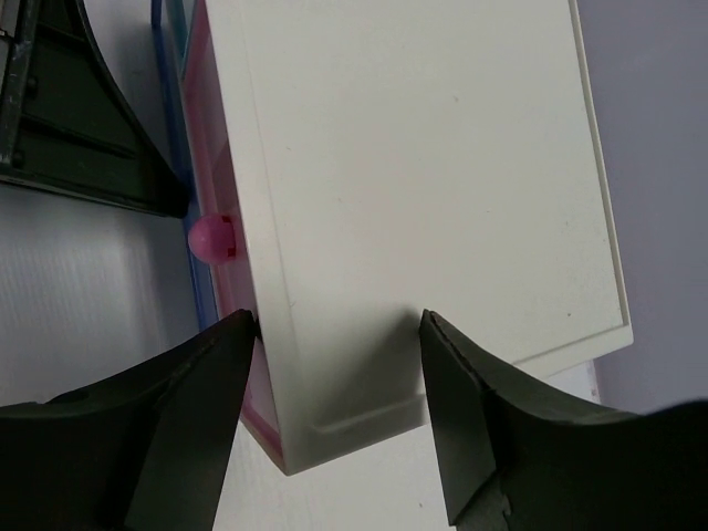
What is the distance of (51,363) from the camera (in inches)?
9.18

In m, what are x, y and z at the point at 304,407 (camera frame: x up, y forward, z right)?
(-0.040, 0.127, -0.015)

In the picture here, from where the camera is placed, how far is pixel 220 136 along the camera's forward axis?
136mm

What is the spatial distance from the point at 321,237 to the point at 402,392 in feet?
0.19

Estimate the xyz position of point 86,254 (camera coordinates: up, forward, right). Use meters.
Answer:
(0.010, 0.244, -0.152)

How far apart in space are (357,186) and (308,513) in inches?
9.67

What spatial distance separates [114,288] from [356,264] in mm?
179

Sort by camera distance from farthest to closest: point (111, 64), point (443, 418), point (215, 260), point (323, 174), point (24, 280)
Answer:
point (111, 64)
point (24, 280)
point (215, 260)
point (323, 174)
point (443, 418)

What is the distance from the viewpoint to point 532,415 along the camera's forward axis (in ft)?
0.20

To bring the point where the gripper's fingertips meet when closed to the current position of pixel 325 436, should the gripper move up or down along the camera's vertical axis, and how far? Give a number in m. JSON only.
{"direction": "down", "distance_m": 0.033}

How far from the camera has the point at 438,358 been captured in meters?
0.12

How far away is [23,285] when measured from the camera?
9.06 inches

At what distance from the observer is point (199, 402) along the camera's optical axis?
9.7 cm

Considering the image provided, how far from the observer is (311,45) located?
13.7 centimetres

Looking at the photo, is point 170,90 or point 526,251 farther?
point 170,90

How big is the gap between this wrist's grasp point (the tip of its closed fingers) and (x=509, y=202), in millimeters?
83

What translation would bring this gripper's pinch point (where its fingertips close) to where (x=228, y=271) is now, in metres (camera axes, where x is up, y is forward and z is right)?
(0.017, 0.019, -0.043)

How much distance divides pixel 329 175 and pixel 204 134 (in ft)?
0.24

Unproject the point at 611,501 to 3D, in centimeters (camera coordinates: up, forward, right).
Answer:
(-2.4, 4.5, 2.7)

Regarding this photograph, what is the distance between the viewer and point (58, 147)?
6.98 inches

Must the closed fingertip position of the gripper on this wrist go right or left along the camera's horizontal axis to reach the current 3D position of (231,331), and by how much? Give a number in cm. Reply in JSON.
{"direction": "left", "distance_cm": 2.9}

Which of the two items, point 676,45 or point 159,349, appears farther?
point 676,45

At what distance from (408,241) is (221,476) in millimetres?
90

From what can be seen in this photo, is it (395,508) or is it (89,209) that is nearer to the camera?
(89,209)

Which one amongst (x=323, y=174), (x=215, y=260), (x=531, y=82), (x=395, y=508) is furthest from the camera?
(x=395, y=508)

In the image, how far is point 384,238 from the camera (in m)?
0.14

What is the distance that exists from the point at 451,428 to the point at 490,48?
0.15m
